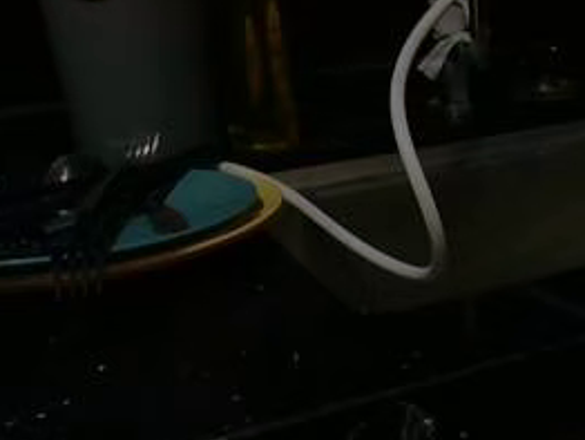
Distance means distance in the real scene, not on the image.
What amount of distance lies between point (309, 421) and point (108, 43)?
0.459 m

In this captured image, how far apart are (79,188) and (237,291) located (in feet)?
0.504

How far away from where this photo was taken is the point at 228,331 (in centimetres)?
41.3

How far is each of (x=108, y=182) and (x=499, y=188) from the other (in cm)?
41.0

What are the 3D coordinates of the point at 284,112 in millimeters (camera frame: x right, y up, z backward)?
(-5, 94, -823)

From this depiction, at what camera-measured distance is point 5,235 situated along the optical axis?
0.500 meters

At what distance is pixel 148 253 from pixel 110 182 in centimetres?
12.2

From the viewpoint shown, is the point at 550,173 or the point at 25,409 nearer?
the point at 25,409

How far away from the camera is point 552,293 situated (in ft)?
1.324

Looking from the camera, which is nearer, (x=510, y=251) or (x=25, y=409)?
(x=25, y=409)

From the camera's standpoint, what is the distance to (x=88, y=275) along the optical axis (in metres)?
0.438

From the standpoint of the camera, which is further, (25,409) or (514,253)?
(514,253)

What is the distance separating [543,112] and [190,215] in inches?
18.75

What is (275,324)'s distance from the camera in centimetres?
41.2

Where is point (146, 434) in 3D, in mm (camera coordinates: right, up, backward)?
(-51, -76, -328)

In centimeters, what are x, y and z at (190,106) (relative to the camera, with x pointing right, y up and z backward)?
(-7.7, 8.9, -75.1)

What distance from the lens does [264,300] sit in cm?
44.7

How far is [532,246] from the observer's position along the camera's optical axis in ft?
2.869

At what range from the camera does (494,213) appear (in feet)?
2.805

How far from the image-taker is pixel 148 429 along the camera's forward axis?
12.99 inches

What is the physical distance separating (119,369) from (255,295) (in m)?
0.090
